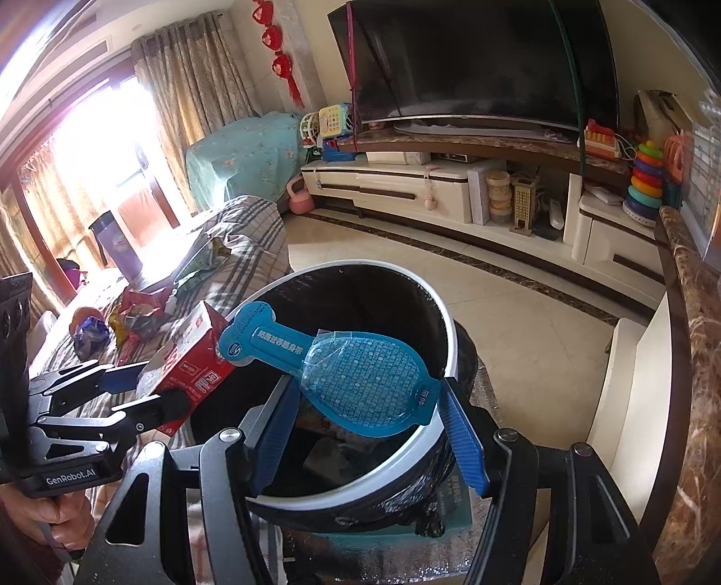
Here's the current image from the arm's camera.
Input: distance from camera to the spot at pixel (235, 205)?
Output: 22.8in.
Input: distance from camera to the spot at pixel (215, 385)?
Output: 5.7in.
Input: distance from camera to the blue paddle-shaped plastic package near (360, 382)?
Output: 4.2in.
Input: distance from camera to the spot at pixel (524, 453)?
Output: 2.4in.
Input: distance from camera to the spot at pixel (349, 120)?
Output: 49.6in.
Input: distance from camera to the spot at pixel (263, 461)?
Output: 2.7in.
